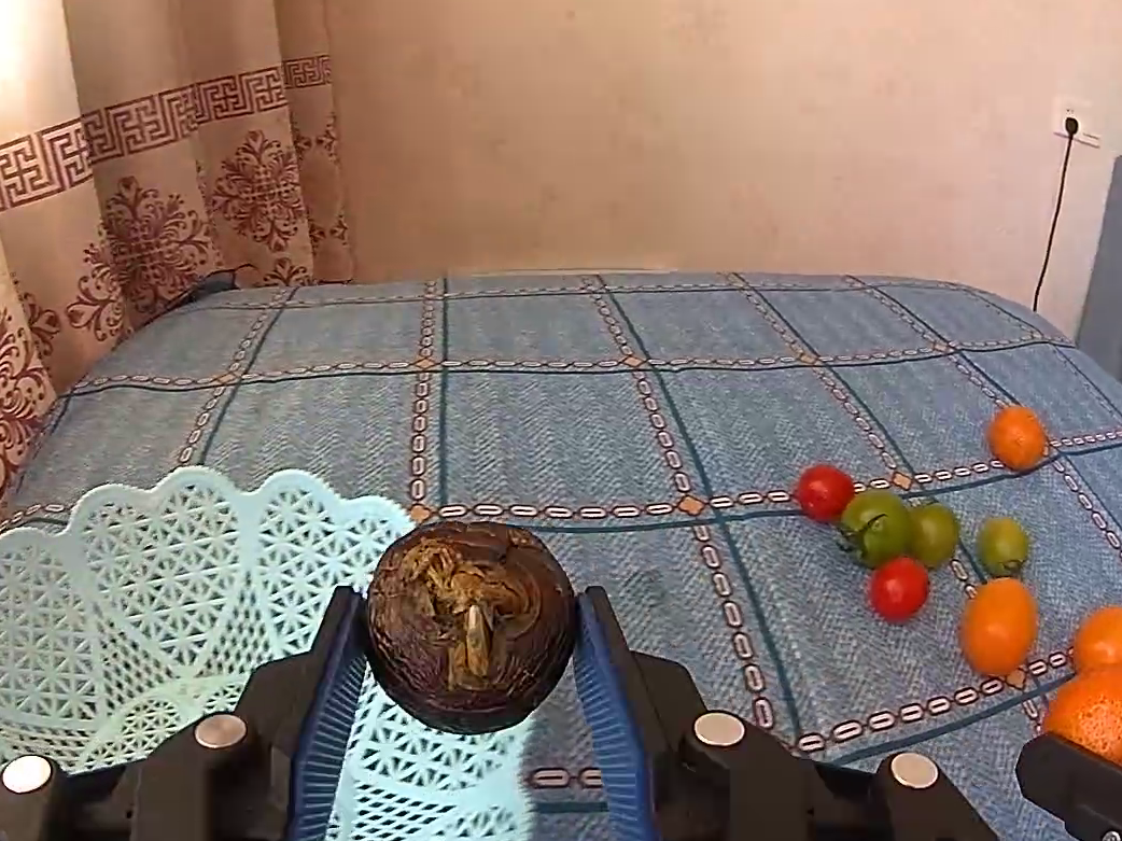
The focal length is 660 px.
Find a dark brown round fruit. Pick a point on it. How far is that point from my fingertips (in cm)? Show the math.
Where the fingertips would meet: pixel (462, 614), depth ≈ 13.1 cm
Dark brown round fruit: pixel (468, 602), depth ≈ 10.5 cm
Ahead = object depth - fingertip depth = 10.5 - 13.1 = -2.6 cm
Right of the fingertips ≈ 0.1 cm
Down from the fingertips ≈ -0.9 cm
Distance = √(ahead² + right² + down²) = √((-2.6)² + 0.1² + (-0.9)²) = 2.8 cm
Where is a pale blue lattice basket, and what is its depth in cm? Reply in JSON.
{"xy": [97, 636], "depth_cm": 21.9}
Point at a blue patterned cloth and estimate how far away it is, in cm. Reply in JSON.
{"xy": [642, 422], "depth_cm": 34.7}
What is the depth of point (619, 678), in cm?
9.3
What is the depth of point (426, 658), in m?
0.105
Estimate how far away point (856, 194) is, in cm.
100.6
